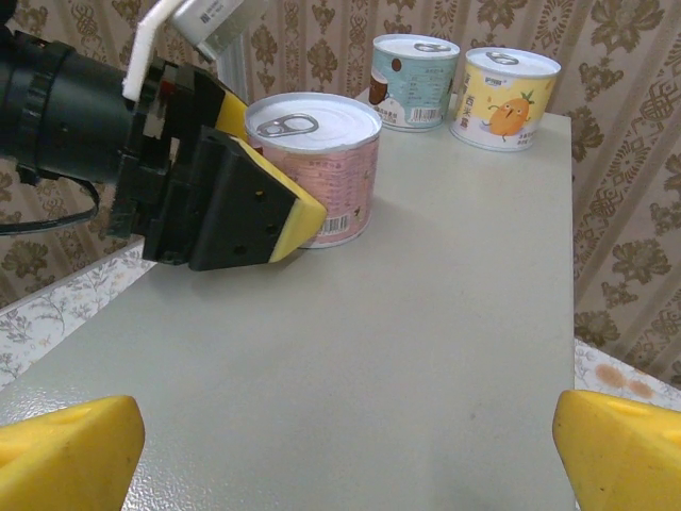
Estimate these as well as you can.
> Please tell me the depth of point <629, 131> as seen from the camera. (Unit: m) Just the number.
0.495
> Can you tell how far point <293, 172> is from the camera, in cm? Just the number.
20.3
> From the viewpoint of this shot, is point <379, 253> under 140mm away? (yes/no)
no
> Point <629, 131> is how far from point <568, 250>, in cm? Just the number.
35.6
